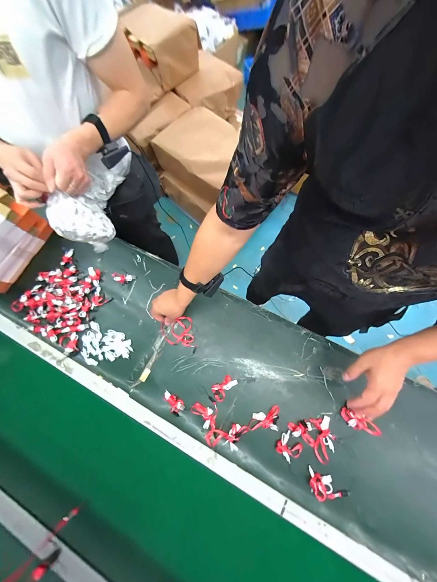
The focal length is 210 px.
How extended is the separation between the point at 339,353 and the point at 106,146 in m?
0.819

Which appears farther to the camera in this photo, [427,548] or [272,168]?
[427,548]

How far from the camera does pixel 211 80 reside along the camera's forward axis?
111.8 cm

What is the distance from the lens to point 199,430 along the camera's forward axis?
0.558 meters

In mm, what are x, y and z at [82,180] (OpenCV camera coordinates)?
(-304, -247, 468)

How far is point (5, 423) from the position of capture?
0.592 m

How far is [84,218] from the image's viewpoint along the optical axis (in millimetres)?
475

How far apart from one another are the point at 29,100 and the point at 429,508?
1289 millimetres

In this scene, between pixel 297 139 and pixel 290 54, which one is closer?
pixel 290 54

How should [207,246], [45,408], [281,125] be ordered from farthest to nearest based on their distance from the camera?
[45,408]
[207,246]
[281,125]

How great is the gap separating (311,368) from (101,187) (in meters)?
0.774

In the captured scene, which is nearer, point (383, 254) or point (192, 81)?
point (383, 254)

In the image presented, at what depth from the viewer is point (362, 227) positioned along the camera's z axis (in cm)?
29.3

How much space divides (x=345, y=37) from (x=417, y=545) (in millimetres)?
904

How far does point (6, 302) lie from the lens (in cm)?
69.5

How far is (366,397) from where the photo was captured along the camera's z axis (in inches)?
16.96

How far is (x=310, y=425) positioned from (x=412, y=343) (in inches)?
12.56

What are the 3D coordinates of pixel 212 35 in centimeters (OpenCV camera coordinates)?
(-4.1, -175.8, 143.7)

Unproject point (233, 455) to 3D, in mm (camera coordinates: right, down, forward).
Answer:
(38, 426, 542)

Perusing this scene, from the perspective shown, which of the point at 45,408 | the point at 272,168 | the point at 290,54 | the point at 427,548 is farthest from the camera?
the point at 45,408

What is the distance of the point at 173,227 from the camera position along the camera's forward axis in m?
1.587

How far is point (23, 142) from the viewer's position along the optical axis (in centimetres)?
52.8

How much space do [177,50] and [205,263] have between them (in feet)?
4.094
